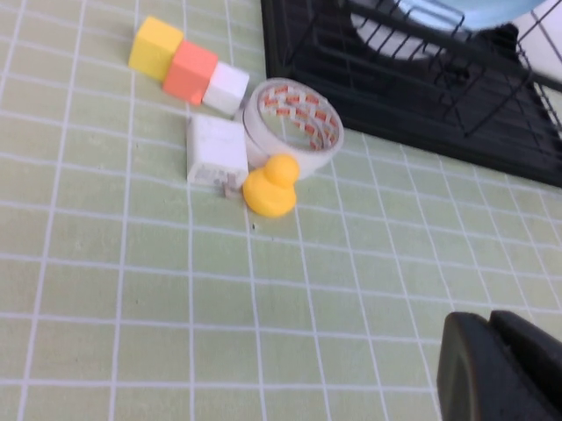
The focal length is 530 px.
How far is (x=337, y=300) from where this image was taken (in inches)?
16.89

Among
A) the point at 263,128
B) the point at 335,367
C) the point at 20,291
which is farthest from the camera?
the point at 263,128

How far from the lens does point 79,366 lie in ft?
1.037

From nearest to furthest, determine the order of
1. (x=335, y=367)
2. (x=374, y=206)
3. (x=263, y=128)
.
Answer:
(x=335, y=367), (x=263, y=128), (x=374, y=206)

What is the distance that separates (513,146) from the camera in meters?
0.652

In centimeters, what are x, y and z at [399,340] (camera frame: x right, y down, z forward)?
(9.8, 9.6, 43.4)

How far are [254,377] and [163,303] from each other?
0.079 meters

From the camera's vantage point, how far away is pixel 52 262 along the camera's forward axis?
0.344 meters

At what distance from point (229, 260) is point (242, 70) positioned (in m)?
0.229

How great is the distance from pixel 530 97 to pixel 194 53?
20.67 inches

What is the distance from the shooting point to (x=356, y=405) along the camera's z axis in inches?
15.10

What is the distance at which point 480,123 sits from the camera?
57.2cm

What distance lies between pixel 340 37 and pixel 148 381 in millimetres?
445

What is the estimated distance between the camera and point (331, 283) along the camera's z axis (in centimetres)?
43.6

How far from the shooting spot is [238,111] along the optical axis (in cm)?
48.6

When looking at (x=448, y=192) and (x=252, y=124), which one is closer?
(x=252, y=124)

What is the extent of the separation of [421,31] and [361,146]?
0.127 metres

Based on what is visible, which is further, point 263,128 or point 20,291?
point 263,128

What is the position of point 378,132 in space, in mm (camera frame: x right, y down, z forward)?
(108, -96, 570)

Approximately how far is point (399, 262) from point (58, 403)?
0.997 feet

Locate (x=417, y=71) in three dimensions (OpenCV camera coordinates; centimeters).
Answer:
(16.8, -18.3, 64.7)

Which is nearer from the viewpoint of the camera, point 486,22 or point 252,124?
point 252,124

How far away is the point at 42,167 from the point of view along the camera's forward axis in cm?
38.0
